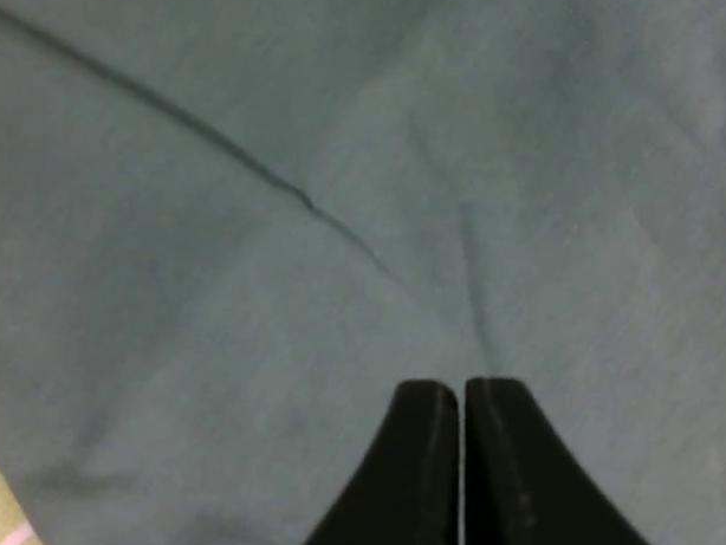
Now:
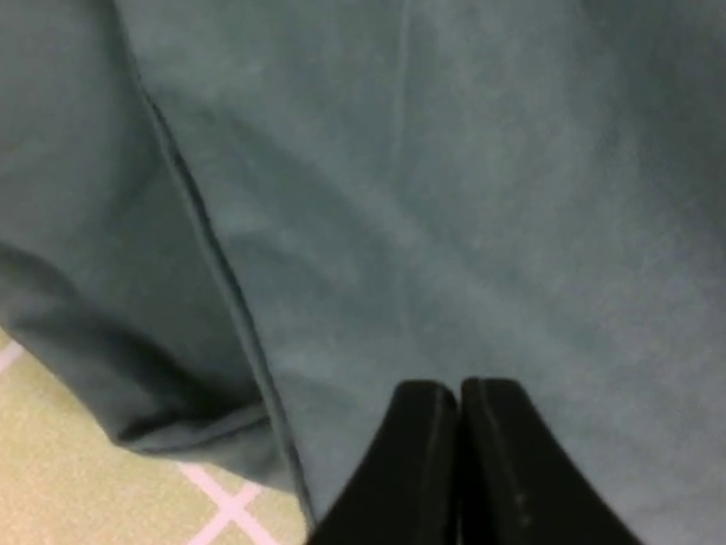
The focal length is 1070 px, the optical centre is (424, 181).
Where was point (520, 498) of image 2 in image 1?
on the gripper
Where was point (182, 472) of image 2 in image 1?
hidden
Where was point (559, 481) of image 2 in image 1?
on the gripper
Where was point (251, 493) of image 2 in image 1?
hidden
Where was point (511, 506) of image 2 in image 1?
on the gripper
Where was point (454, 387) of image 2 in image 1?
on the gripper
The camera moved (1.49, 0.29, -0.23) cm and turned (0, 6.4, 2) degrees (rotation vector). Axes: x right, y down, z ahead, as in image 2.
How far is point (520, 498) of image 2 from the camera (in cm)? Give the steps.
In image 1: it moves with the camera, so can't triangulate
Estimated depth ≈ 8.8 cm
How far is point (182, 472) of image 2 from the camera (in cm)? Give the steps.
In image 1: hidden, so can't triangulate
Estimated depth ≈ 19.9 cm
